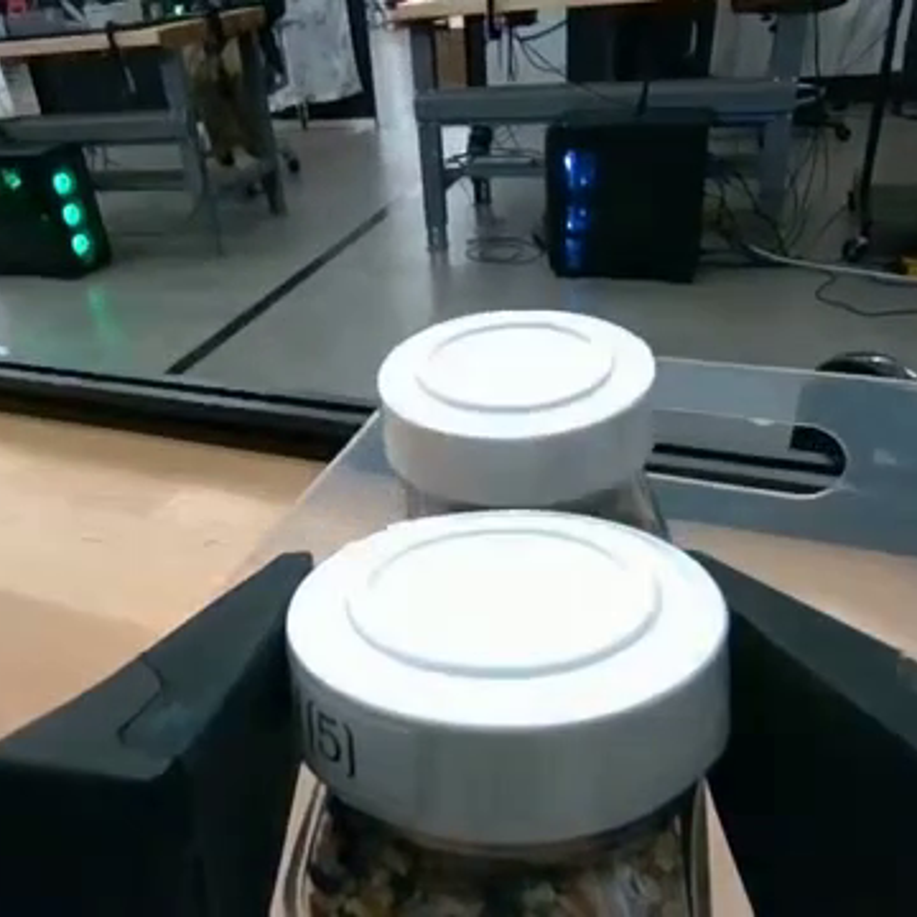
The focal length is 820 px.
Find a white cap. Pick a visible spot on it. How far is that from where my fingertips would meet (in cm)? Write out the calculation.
Where the fingertips would meet: pixel (488, 591), depth ≈ 10.9 cm
White cap: pixel (505, 635), depth ≈ 8.0 cm
Forward = object depth − fingertip depth = 8.0 − 10.9 = -2.9 cm
Right of the fingertips ≈ -0.1 cm
Down from the fingertips ≈ -0.1 cm
Total distance = √(forward² + right² + down²) = √((-2.9)² + (-0.1)² + (-0.1)²) = 2.9 cm
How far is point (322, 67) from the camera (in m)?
5.412
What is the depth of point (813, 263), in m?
2.915
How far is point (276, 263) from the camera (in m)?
3.495
